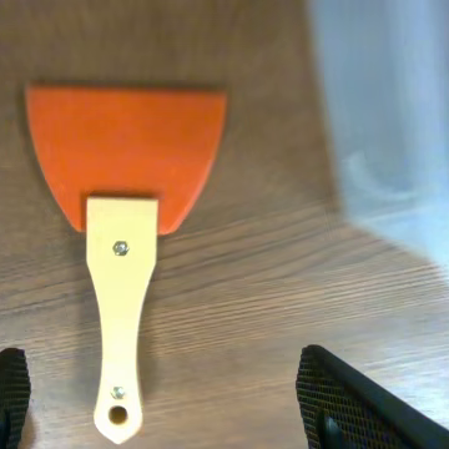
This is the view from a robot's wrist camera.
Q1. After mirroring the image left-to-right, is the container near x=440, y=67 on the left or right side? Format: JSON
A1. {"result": "left"}

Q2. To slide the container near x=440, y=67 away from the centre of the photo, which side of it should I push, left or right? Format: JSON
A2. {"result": "left"}

